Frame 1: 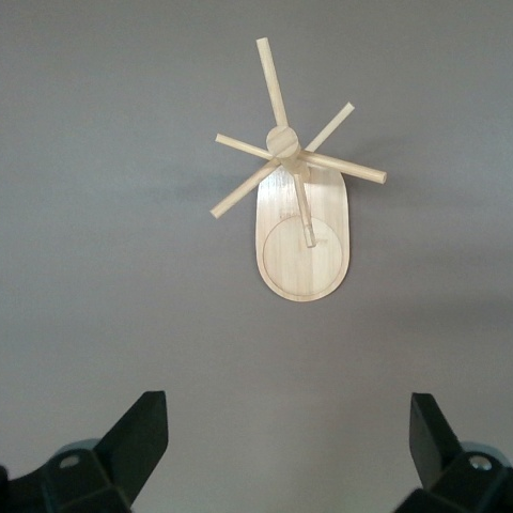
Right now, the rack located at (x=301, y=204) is 31 centimetres from the gripper tips.
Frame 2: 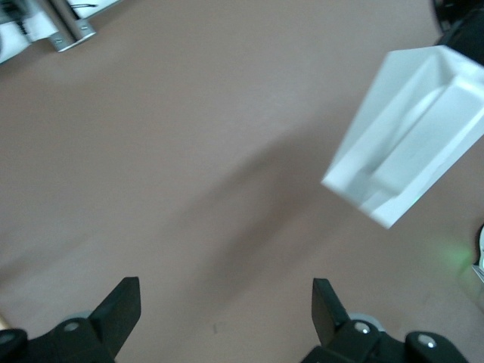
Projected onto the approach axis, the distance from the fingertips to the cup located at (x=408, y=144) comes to 9 centimetres.
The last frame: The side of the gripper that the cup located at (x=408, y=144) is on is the right.
